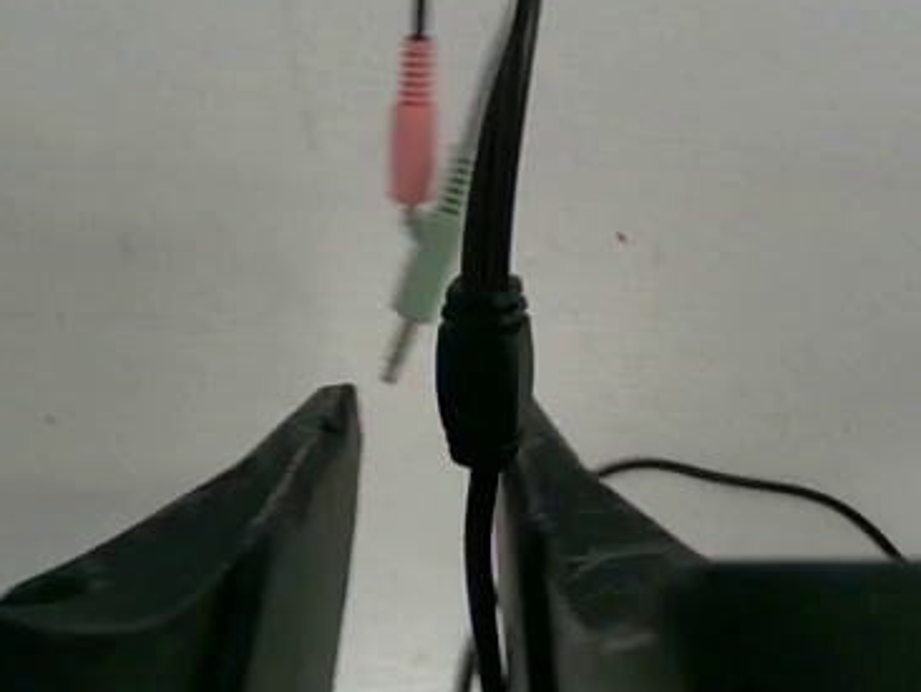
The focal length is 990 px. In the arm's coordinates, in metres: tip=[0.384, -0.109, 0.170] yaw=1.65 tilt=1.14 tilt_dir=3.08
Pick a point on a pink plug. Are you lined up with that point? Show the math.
Pink plug: pixel (413, 129)
Going straight down, the gripper lands at: (423, 412)
Offset right in the picture ≈ 0.032 m
Offset up in the picture ≈ 0.107 m
Picture right, in the arm's axes = (cos(yaw), sin(yaw)) = (cos(1.65), sin(1.65)) = (-0.079, 0.997)
Picture up, in the arm's axes = (-sin(yaw), cos(yaw)) = (-0.997, -0.079)
Move = offset right × picture right + offset up × picture up = 0.032 × (-0.079, 0.997) + 0.107 × (-0.997, -0.079) = (-0.109, 0.023) m
New position = tip + move = (0.384, -0.109) + (-0.109, 0.023) = (0.275, -0.086) m
Length of the move = √((-0.109)² + 0.023²) = 0.111 m
Lined up (within 0.02 m)? 0.111 ≥ 0.02, so no
